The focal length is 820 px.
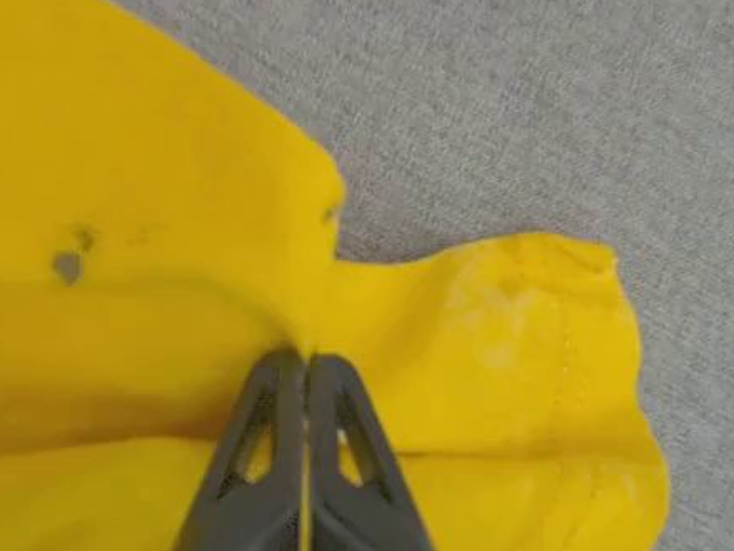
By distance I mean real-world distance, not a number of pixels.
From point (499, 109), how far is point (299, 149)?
5.0 cm

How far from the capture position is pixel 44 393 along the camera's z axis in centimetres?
12.4

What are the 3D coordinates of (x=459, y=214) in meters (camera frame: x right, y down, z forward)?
(0.018, -0.012, 0.162)

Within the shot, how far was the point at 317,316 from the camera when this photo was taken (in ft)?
0.436

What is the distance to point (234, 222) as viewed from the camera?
13.0cm

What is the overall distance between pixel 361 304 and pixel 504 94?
0.057 meters

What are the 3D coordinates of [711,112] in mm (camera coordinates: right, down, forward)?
(72, -34, 184)

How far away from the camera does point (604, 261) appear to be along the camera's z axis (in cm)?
16.4

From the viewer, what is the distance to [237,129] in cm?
13.4

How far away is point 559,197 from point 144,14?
8.7 cm

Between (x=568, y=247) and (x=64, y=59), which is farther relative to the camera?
(x=568, y=247)

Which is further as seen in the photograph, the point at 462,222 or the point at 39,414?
the point at 462,222

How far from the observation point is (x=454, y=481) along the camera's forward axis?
0.138m

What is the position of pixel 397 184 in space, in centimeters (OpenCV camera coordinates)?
(0.6, -1.7, 15.9)

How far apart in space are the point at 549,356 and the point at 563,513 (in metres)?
0.027

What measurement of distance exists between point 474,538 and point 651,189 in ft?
0.270

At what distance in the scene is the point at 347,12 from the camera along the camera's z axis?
160 mm

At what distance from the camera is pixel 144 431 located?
5.05 inches

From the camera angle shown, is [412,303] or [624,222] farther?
[624,222]

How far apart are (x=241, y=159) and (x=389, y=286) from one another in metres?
0.034

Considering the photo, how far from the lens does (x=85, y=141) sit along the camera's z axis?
129 millimetres
